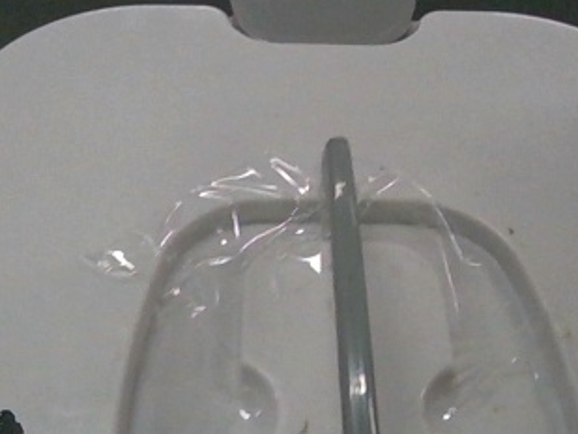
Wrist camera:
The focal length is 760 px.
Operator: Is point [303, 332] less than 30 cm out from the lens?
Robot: yes
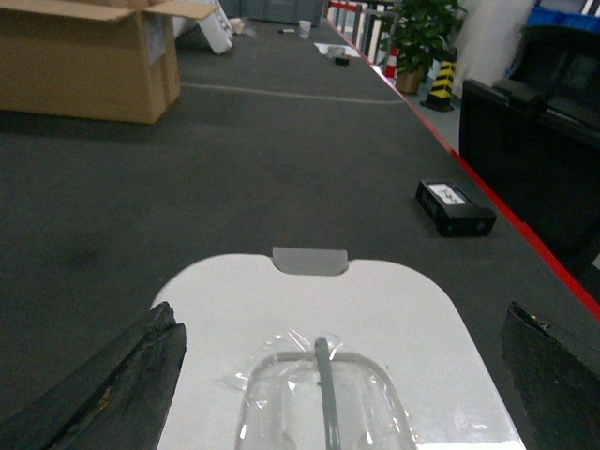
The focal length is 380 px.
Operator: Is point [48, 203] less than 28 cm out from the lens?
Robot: no
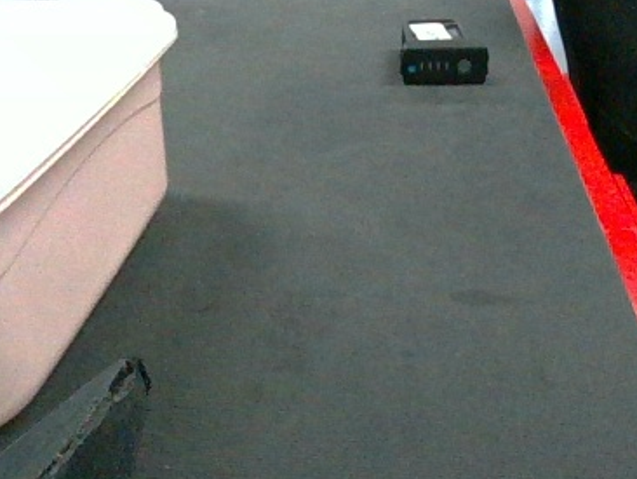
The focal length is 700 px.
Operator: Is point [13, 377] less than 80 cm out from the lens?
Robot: yes
